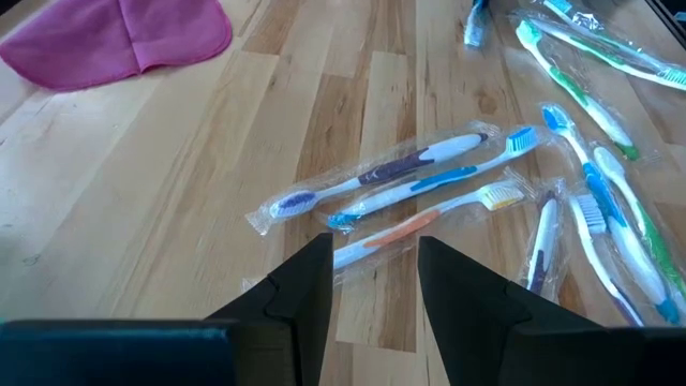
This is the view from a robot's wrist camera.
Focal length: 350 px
Would a depth camera at this viewpoint give the green-handled toothbrush near <530, 35> a greater depth reading than the blue-and-white toothbrush near <646, 277>?
yes

Want the blue-and-white toothbrush near <646, 277> closer to the image centre? Push it from which side, left or right?
right

